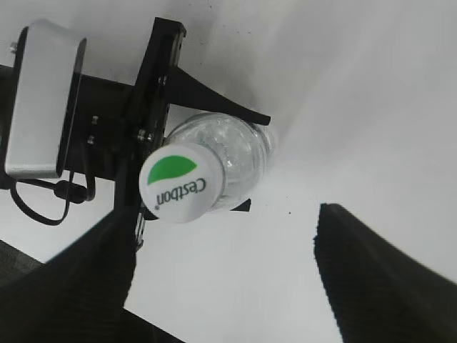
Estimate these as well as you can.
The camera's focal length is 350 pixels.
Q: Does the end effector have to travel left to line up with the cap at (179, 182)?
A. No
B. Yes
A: B
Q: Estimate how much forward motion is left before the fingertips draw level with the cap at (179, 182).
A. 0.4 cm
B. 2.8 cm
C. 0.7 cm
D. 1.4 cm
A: B
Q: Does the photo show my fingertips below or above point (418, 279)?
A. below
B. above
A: B
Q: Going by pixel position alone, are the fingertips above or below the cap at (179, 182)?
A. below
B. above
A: A
